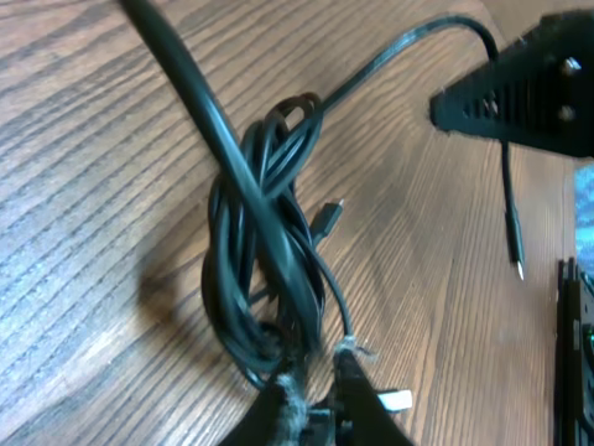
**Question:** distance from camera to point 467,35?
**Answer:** 60.9 centimetres

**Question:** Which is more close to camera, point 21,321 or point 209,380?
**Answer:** point 21,321

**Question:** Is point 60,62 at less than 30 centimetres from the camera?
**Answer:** yes

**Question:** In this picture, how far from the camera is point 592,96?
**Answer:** 17.5 centimetres

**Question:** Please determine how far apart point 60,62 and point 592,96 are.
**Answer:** 24.1 centimetres

